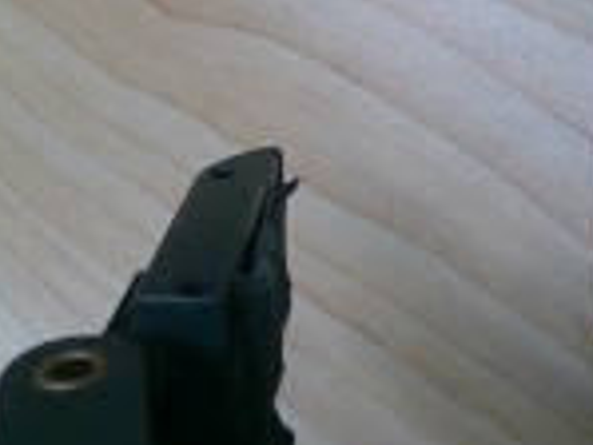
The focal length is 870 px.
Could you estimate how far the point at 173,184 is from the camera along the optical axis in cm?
15.0

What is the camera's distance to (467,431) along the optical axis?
118mm

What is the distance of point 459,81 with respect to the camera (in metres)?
0.137

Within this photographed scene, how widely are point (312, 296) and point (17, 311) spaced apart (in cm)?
5.2

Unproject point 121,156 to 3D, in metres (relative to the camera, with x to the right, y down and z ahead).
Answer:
(-0.030, -0.012, 0.156)

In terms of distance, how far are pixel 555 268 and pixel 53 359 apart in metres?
0.075

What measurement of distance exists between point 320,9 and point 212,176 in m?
0.065

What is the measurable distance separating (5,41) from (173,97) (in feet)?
0.142

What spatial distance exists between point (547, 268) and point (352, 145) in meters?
0.038

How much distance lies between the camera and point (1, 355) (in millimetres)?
149

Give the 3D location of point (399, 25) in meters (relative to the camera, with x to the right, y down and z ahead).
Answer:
(0.018, -0.034, 0.145)

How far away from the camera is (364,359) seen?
0.416ft

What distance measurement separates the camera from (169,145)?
0.502 feet

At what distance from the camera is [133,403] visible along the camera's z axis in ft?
0.215

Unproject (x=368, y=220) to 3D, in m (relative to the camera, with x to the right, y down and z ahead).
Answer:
(0.011, 0.000, 0.134)

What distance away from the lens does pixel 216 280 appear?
7.4 cm

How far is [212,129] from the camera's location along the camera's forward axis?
0.151 m

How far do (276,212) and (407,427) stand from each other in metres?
0.041
